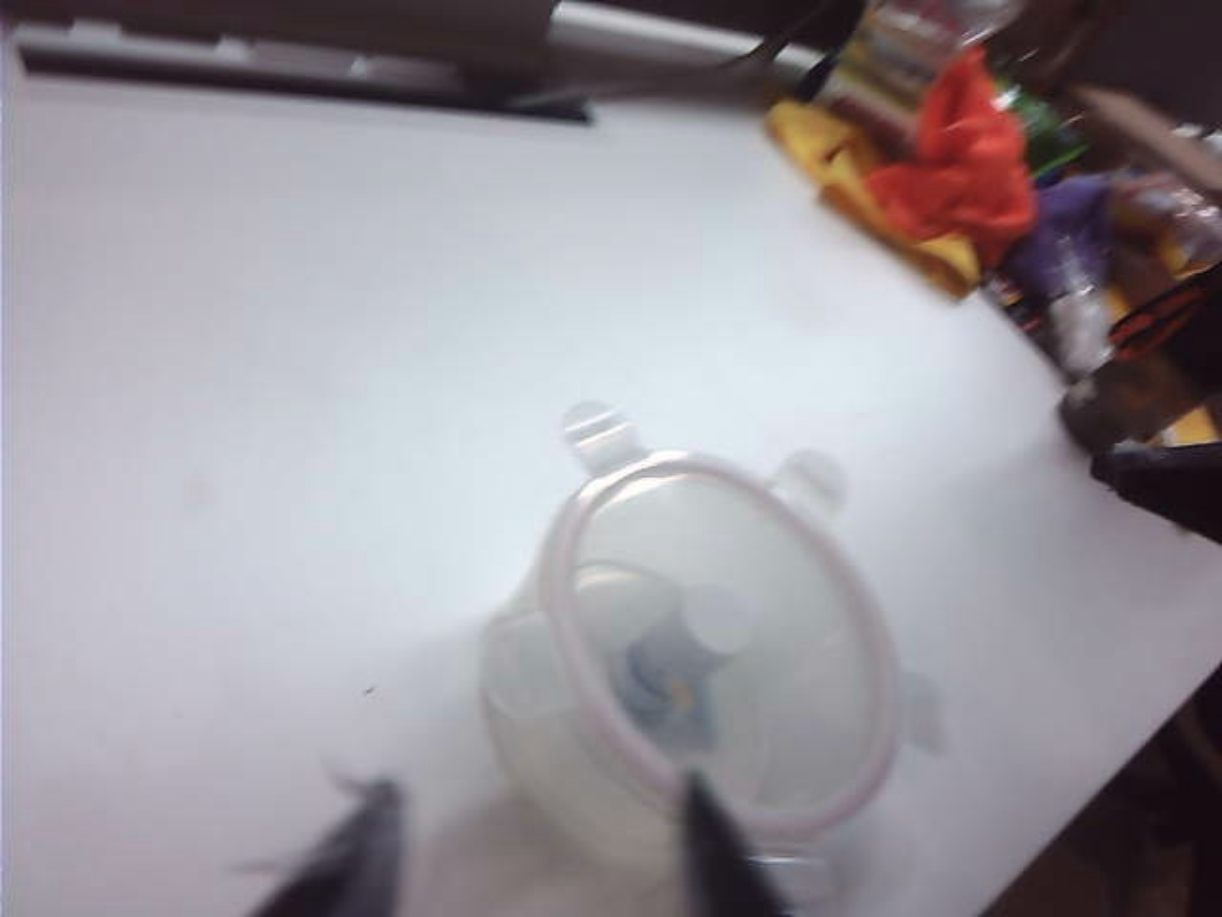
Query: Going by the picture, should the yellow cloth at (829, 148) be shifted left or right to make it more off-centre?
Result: right
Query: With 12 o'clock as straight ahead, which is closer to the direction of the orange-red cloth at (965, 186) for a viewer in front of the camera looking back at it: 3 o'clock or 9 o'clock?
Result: 9 o'clock
